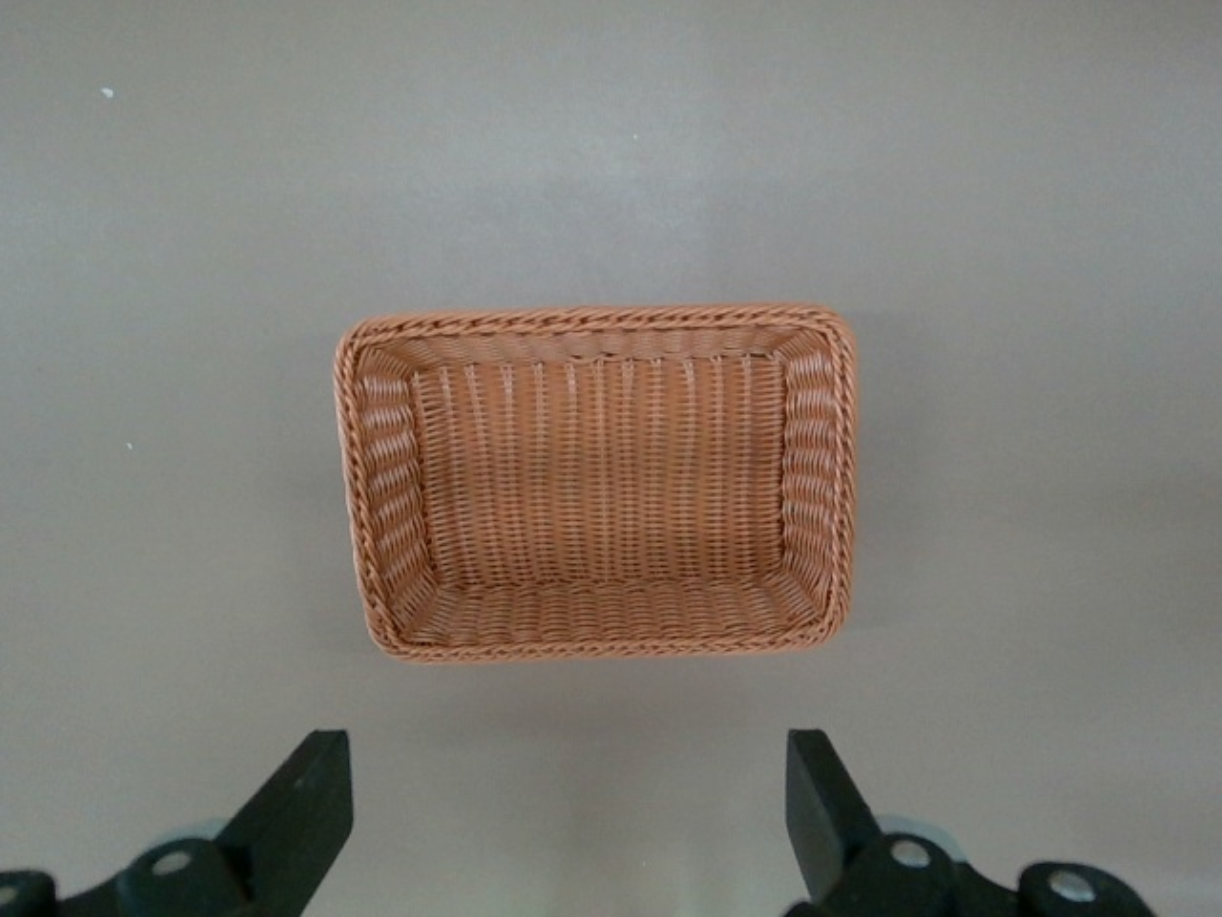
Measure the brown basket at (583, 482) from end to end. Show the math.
True size ≈ 33.8 cm
Endpoints: (349, 489), (853, 474)
Size in the image = √((853 - 349)² + (489 - 474)²) = 504 px
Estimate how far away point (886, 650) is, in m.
0.596
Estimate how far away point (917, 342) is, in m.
0.545
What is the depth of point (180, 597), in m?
0.572
